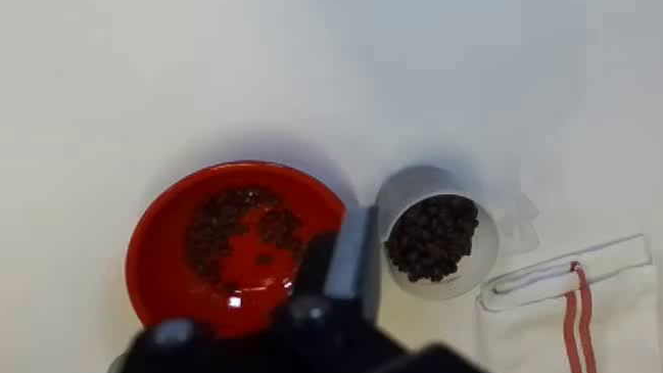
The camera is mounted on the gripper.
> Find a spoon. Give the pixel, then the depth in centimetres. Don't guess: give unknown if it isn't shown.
unknown
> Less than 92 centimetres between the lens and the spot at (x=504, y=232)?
yes
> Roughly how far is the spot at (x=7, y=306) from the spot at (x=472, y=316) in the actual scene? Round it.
Straight line: 37 centimetres.
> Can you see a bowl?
yes
